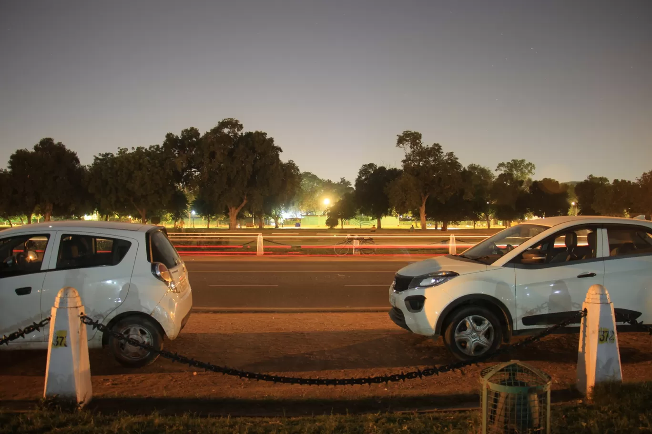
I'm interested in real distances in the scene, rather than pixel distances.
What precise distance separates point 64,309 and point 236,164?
45.8 m

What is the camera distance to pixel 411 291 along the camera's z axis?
643 cm

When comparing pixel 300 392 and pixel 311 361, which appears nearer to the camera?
pixel 300 392

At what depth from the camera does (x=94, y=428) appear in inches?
157

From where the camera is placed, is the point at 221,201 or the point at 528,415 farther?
the point at 221,201

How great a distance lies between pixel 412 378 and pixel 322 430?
3.35 feet

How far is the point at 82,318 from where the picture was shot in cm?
467

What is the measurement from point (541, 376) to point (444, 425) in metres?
0.97

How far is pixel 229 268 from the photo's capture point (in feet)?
59.1

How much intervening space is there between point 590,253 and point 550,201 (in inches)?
2974

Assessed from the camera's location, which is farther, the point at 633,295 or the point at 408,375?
the point at 633,295

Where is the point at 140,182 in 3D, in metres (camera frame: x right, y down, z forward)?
(-19.60, -3.70, 52.00)

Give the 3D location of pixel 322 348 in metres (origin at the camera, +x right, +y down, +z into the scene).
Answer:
(-0.05, 1.85, 6.93)

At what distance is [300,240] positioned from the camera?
3728 cm

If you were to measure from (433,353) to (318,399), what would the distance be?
2258 mm

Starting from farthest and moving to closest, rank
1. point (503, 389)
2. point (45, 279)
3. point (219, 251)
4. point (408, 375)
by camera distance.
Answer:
point (219, 251)
point (45, 279)
point (408, 375)
point (503, 389)

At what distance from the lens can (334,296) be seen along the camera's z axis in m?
11.7

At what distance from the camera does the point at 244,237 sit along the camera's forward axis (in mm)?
27141

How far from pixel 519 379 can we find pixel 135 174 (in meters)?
52.5

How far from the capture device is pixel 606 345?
15.9 ft

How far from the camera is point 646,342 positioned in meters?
7.18

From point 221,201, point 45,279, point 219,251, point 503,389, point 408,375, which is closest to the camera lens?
point 503,389

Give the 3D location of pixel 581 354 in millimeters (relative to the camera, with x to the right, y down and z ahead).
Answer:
(2619, 1413, 5043)
